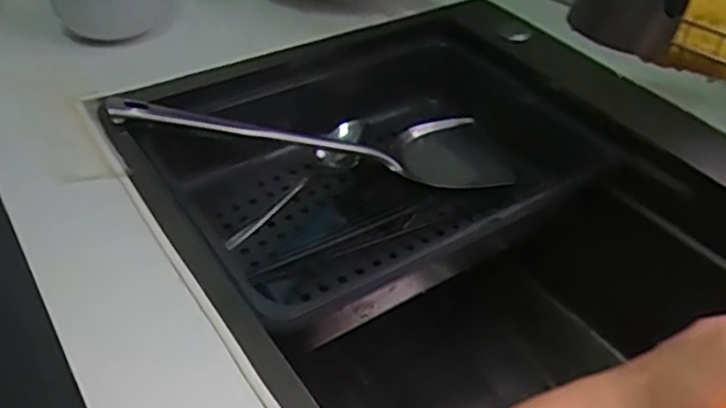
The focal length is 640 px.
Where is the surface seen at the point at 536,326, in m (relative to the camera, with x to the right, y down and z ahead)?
(0.165, 0.116, 0.615)

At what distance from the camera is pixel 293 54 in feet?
1.864

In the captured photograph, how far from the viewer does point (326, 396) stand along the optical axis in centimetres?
56.9

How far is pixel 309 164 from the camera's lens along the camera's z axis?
58.5 cm

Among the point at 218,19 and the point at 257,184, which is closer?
the point at 257,184

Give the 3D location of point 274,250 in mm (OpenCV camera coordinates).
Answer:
(-72, 38, 521)

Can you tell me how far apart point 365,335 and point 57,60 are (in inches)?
14.54

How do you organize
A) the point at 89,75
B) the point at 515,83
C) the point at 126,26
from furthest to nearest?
the point at 515,83 → the point at 89,75 → the point at 126,26

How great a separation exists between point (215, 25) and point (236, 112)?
5.13 inches

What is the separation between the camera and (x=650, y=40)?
30.6 centimetres

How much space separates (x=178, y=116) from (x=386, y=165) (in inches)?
7.21

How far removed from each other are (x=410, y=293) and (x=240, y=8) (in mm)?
380

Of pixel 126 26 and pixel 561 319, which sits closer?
pixel 126 26

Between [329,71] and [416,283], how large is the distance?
0.746 feet

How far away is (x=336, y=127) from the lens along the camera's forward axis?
1.947 feet

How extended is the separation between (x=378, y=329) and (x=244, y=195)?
165 mm

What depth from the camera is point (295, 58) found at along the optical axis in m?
0.570

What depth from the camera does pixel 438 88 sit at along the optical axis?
0.644 meters

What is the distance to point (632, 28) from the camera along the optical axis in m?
0.307

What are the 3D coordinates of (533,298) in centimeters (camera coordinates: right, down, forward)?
(16.0, 8.9, 60.4)

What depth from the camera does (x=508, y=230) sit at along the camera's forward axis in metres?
0.476

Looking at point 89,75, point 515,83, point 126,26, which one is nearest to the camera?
point 126,26

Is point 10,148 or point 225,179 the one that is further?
point 10,148
